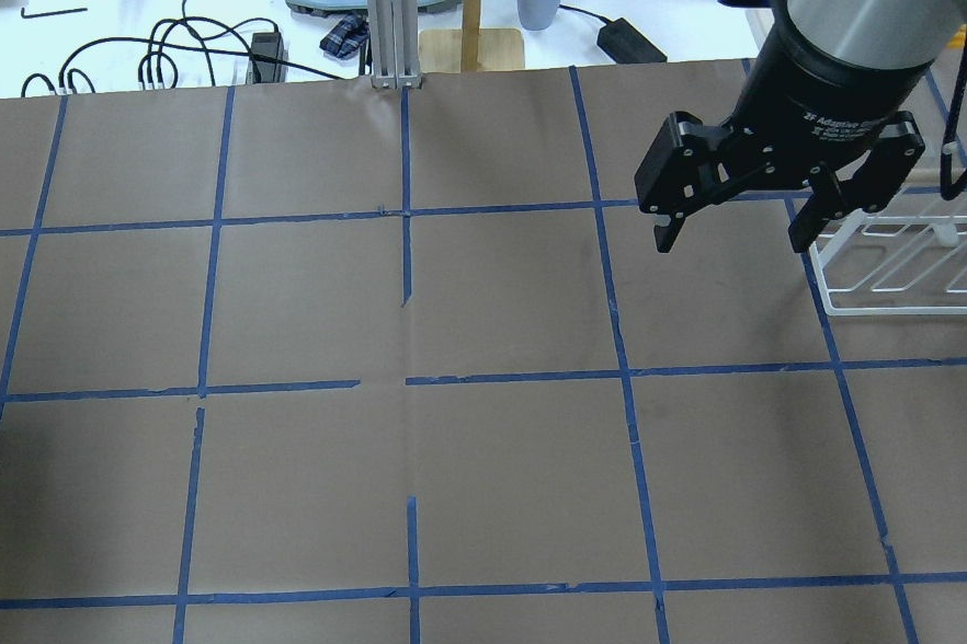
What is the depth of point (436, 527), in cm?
80.8
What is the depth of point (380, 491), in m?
0.831
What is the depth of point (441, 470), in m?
0.836
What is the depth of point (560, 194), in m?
0.980
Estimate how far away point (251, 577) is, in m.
0.799
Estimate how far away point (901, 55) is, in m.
0.344
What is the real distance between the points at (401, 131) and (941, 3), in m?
0.774
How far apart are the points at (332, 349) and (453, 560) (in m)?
0.284
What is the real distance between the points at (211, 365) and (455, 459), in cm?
31.1
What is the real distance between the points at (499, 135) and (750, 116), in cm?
65.3
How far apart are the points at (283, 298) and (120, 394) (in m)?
0.224
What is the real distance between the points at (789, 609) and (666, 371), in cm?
27.7
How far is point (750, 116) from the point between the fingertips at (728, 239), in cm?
12.7
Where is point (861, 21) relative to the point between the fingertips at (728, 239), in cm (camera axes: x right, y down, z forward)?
-2.5, -5.7, -18.8
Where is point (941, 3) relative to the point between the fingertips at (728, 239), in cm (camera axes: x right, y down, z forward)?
-0.2, -5.6, -20.5
